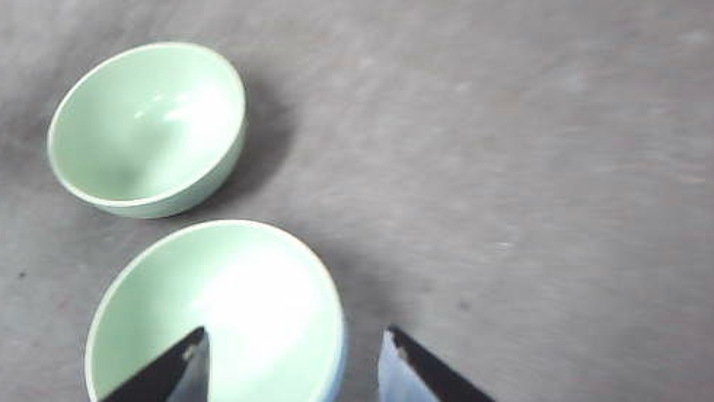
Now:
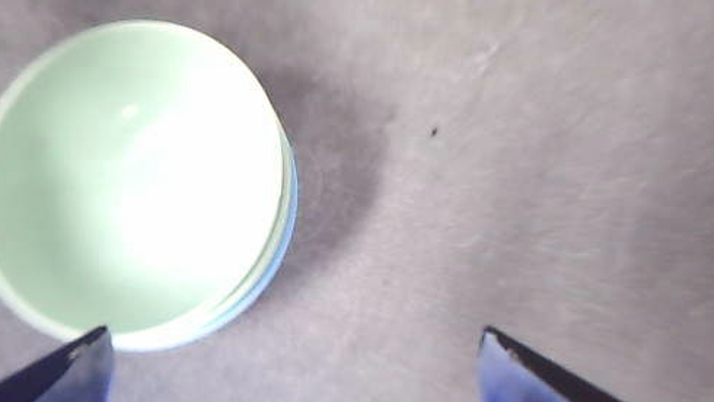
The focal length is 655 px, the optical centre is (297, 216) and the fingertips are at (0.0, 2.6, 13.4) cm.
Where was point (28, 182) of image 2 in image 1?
[130, 330]
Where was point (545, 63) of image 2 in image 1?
[563, 252]
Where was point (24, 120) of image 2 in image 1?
[134, 285]
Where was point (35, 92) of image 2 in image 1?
[145, 266]
